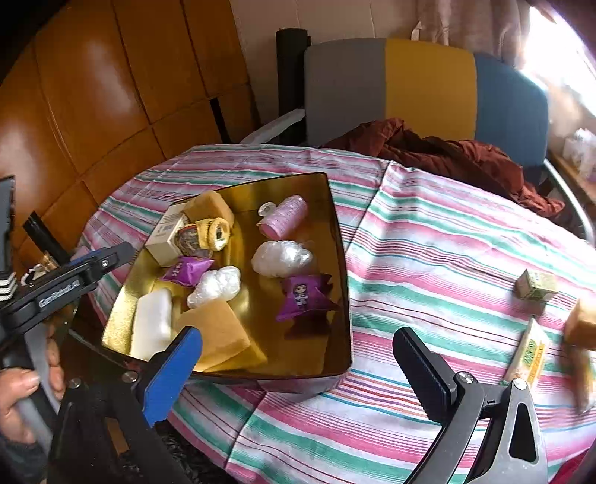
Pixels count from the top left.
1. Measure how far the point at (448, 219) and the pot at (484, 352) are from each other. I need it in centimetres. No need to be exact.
Not visible.
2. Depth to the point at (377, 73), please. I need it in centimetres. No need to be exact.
About 64 cm.
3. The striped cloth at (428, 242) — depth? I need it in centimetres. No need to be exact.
About 27 cm.
